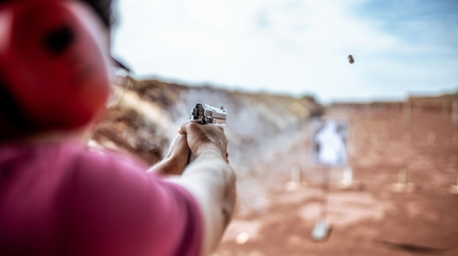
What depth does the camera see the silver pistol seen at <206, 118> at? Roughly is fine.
125 centimetres
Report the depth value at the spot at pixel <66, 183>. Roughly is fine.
80 centimetres
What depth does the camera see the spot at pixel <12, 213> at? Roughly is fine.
78 centimetres
